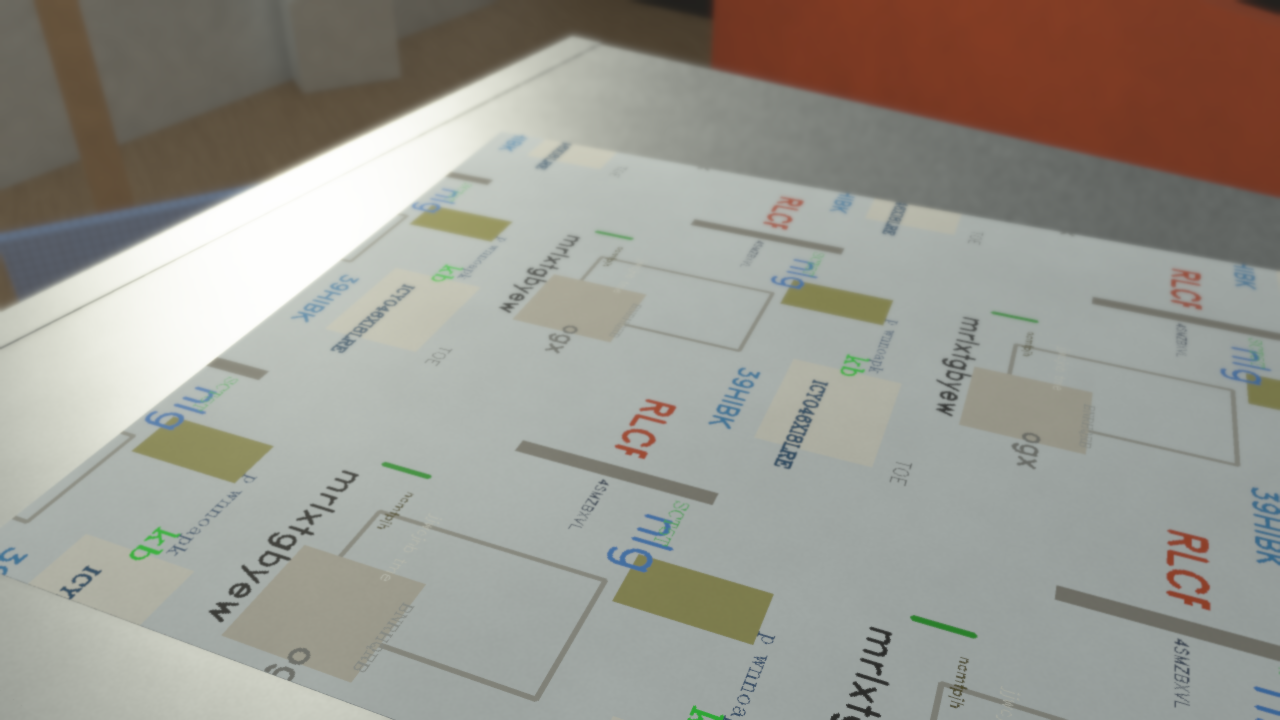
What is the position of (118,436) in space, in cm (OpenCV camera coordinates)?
(-10.9, 1.6, 23.1)

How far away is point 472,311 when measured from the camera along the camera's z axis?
0.27 meters

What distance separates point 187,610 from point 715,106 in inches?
9.97

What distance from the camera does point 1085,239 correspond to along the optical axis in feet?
1.00

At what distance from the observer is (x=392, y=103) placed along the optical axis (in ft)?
12.32

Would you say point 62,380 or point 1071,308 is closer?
point 62,380

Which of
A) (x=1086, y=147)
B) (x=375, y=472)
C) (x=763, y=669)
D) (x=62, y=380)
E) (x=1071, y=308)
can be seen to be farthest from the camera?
(x=1086, y=147)

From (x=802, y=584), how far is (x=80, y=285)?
0.20 metres

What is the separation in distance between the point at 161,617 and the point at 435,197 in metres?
0.16

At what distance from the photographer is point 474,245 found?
11.78 inches

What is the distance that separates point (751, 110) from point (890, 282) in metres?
0.12

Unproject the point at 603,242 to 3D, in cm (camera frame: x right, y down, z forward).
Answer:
(-1.0, -3.2, 30.1)

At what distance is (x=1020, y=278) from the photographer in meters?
0.29

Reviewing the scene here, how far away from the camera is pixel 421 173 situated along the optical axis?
0.34 metres

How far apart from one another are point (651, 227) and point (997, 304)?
0.10 metres

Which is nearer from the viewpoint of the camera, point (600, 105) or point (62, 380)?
point (62, 380)

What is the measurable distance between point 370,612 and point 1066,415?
0.495ft

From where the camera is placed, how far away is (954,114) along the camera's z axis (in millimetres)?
883

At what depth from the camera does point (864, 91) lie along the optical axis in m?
0.98

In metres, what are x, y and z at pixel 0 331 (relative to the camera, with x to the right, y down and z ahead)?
(-0.151, -0.007, 0.262)

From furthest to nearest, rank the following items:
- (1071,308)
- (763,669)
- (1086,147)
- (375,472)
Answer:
(1086,147) → (1071,308) → (375,472) → (763,669)

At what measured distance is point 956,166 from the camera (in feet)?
1.13

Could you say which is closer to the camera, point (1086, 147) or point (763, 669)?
point (763, 669)
